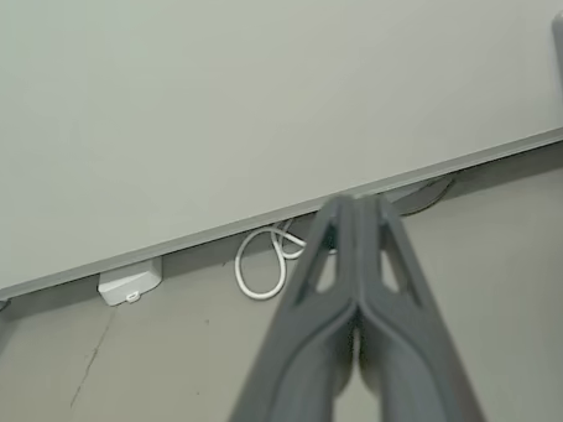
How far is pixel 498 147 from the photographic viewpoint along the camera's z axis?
0.78m

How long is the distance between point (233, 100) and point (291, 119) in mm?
76

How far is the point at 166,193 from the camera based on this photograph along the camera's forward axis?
0.87 meters

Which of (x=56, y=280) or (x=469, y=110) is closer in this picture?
(x=469, y=110)

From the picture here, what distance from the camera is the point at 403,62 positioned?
0.72 metres

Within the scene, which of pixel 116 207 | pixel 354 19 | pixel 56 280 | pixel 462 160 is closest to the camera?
pixel 354 19

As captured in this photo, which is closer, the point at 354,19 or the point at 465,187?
the point at 354,19

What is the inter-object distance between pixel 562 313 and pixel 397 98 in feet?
1.06

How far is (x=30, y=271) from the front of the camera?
3.231 ft

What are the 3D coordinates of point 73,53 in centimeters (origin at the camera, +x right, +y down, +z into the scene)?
(-24.7, -18.9, 75.4)

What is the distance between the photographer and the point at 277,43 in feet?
2.37

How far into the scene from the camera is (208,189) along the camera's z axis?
0.86m

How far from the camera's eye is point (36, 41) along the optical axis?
0.75 metres

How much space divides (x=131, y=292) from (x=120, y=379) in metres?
0.17

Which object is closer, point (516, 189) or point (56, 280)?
point (516, 189)

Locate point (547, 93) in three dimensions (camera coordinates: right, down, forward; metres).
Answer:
(0.337, -0.149, 0.730)

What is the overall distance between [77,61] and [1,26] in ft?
0.29

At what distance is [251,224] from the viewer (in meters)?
0.89

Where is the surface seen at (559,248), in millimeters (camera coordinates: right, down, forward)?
(343, 47, 716)

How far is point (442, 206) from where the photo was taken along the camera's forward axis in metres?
0.86

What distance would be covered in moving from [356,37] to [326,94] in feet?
0.28

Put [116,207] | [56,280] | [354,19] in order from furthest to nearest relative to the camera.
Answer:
[56,280] → [116,207] → [354,19]

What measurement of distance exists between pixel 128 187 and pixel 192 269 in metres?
0.18
